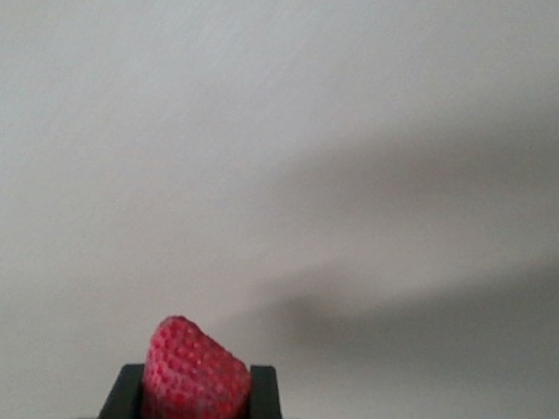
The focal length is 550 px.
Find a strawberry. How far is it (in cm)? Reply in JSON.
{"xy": [197, 387], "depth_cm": 13.6}
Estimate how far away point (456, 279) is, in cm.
20.4
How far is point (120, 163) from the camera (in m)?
0.230
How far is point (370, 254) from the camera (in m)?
0.210
